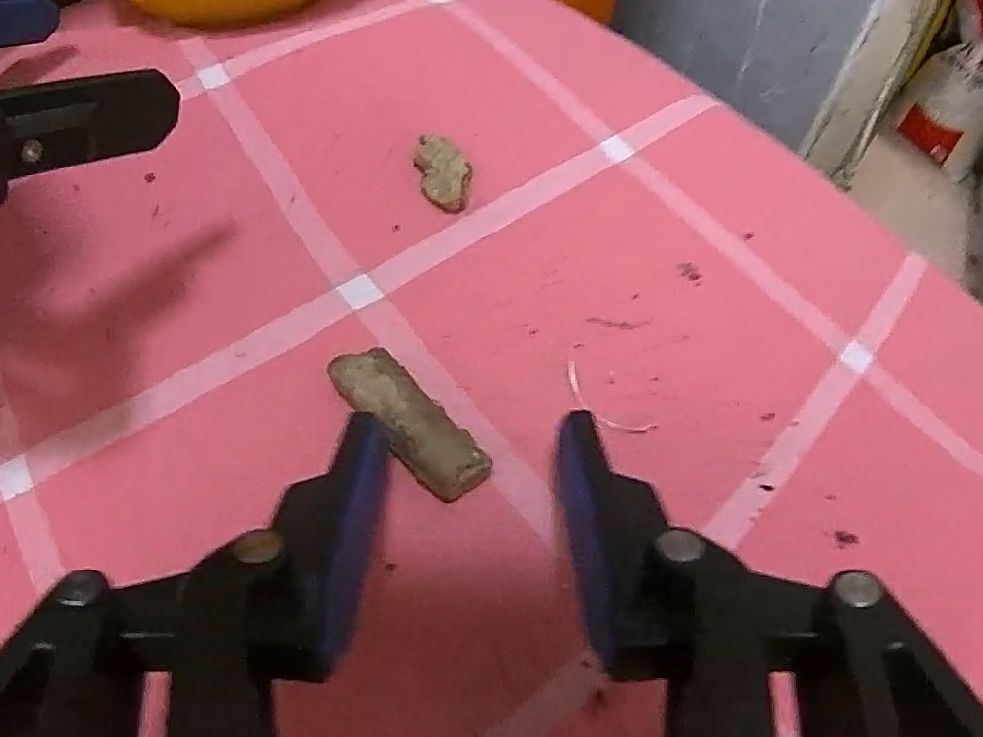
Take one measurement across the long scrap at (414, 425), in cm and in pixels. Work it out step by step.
Actual span ~ 3.9 cm
Edge pixels: (350, 354), (472, 490)
Apparent span = sqrt((472 - 350)**2 + (490 - 354)**2) = 183 px
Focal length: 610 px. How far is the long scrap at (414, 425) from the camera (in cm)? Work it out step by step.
Depth = focal length * actual span / apparent span = 610 * 3.9 / 183 = 13.0 cm
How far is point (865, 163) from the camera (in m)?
1.041
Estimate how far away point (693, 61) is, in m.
0.589
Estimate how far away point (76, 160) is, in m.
0.101
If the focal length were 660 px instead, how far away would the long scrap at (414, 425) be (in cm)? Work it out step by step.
Depth = focal length * actual span / apparent span = 660 * 3.9 / 183 = 14.1 cm
